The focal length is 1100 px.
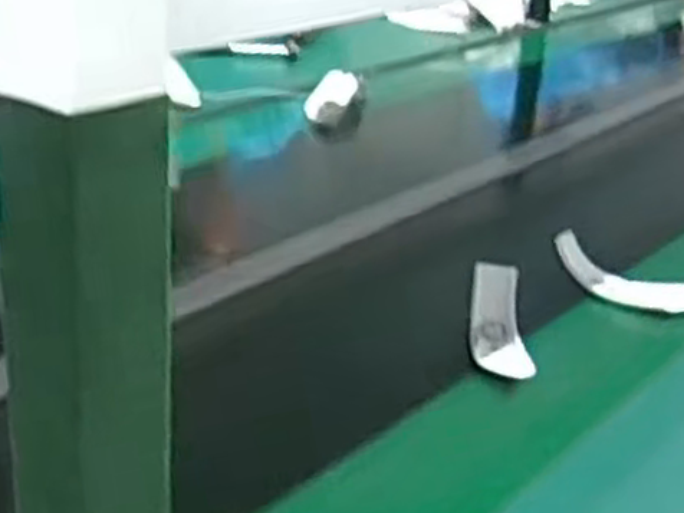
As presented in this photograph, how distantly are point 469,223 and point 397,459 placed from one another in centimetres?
164.7

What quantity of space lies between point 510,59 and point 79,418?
2279 mm

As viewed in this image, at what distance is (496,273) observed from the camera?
3.816 ft

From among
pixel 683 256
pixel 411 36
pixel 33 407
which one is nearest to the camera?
pixel 33 407

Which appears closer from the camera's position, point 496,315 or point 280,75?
point 496,315

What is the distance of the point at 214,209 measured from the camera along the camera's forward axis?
2621mm

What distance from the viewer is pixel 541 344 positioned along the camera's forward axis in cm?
111.7

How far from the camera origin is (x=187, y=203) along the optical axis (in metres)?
2.589

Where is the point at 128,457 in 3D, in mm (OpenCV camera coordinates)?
(-78, 73, 401)

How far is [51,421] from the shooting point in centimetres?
38.7

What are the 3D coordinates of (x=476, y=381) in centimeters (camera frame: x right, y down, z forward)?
(12.8, 11.9, 104.8)

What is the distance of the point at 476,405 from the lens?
40.07 inches

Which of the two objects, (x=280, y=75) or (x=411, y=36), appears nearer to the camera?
(x=280, y=75)

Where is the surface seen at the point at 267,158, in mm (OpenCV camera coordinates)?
(-172, -227, 2573)

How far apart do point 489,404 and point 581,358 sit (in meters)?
0.144

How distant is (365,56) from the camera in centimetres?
237.2

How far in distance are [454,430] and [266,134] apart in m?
1.816

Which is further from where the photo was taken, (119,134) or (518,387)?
(518,387)

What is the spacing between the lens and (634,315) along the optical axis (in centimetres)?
120.6

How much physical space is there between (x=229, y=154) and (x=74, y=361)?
2257 mm

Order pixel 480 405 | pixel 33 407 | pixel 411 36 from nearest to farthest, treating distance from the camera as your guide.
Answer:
1. pixel 33 407
2. pixel 480 405
3. pixel 411 36

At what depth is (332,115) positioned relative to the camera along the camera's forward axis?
5.788 ft

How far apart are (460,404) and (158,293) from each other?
66.1cm
